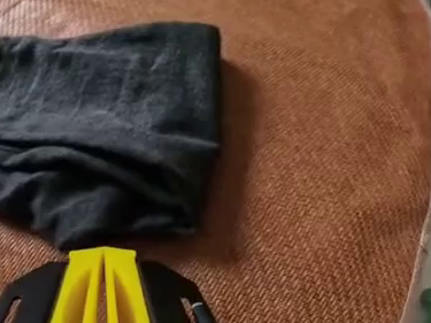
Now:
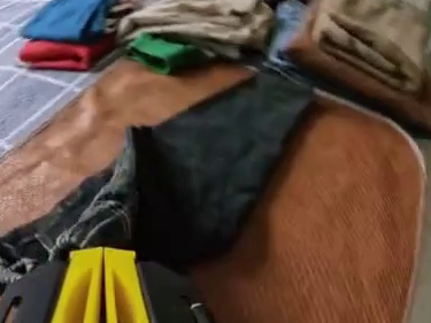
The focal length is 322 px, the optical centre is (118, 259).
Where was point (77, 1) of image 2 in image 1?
out of view
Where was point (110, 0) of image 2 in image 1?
out of view
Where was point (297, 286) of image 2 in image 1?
[307, 75]
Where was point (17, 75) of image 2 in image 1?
out of view
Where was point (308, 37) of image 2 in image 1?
out of view
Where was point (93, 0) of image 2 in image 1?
out of view
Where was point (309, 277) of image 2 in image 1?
[320, 69]
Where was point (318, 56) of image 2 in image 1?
out of view
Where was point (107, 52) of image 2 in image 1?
out of view
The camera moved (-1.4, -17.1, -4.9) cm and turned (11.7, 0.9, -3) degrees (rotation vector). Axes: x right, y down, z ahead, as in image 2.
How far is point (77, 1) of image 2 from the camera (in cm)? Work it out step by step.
In image 1: out of view, so can't triangulate
Depth ≈ 69.6 cm
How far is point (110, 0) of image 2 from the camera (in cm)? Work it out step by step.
In image 1: out of view, so can't triangulate
Depth ≈ 67.5 cm
